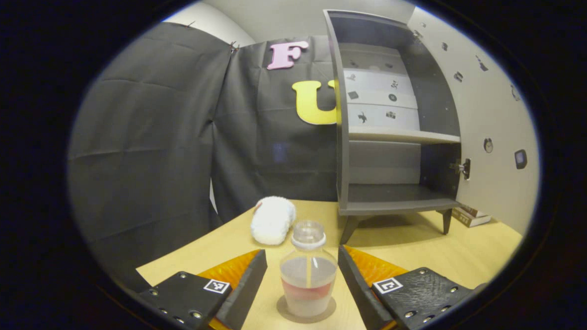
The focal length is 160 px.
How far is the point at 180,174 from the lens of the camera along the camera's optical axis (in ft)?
2.273

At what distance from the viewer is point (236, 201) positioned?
95.4 centimetres

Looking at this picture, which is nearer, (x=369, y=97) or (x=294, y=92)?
(x=369, y=97)

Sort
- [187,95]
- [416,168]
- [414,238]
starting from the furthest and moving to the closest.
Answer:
[187,95]
[416,168]
[414,238]

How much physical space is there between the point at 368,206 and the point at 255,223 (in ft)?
1.059

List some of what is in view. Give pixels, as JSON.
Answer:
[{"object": "coaster", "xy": [306, 319]}]

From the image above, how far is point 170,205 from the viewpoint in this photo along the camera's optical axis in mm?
613

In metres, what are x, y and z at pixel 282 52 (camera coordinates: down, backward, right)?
(-0.941, -0.890, -0.098)

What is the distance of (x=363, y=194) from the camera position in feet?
1.490

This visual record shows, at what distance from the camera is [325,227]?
1.760 ft

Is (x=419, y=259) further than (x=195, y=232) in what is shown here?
No

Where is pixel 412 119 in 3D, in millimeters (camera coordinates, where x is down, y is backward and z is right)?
(-237, -535, 524)

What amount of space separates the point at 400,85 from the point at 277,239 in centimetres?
89.0

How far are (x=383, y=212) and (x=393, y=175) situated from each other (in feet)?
1.065

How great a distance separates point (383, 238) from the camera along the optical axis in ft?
1.270

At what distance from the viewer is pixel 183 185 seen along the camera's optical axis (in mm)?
701

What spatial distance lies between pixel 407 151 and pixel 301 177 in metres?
0.564

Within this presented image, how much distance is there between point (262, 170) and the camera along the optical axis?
3.006 ft
